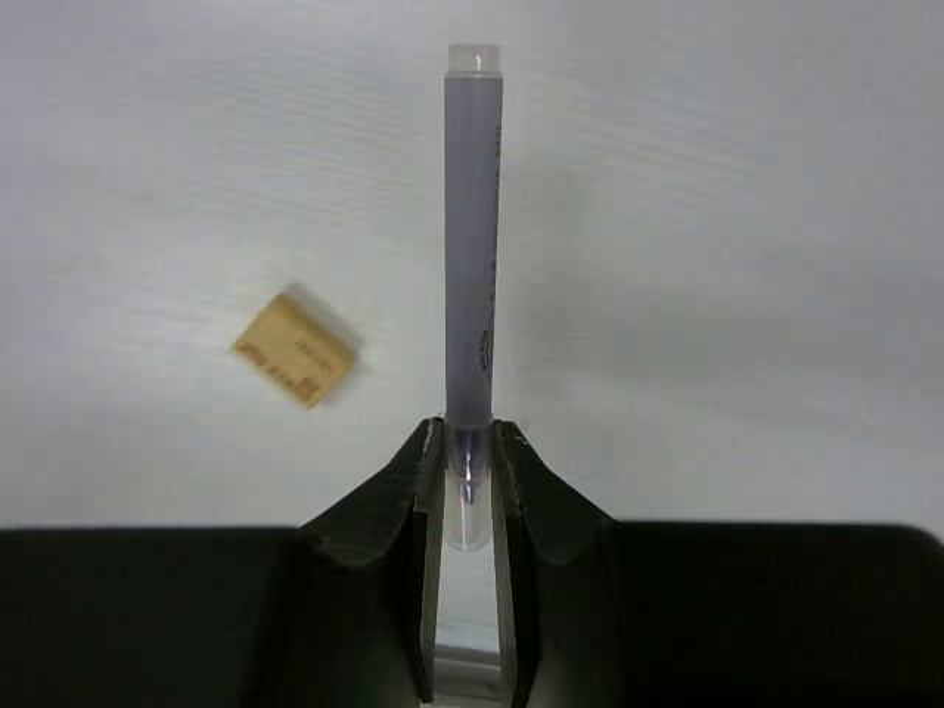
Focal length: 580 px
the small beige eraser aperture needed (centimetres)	2
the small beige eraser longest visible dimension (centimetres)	3
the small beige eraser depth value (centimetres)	18
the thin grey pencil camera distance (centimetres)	12
